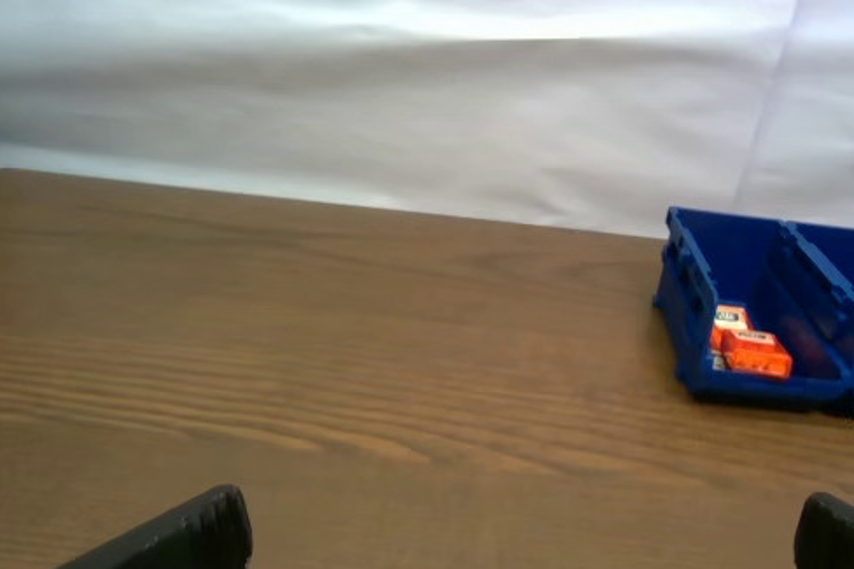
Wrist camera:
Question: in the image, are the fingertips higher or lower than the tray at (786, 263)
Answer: Lower

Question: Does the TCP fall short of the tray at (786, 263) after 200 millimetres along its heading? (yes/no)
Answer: Yes

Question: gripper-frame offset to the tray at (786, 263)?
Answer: 193 millimetres right, 87 millimetres down, 358 millimetres forward

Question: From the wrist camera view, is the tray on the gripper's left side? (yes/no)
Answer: No

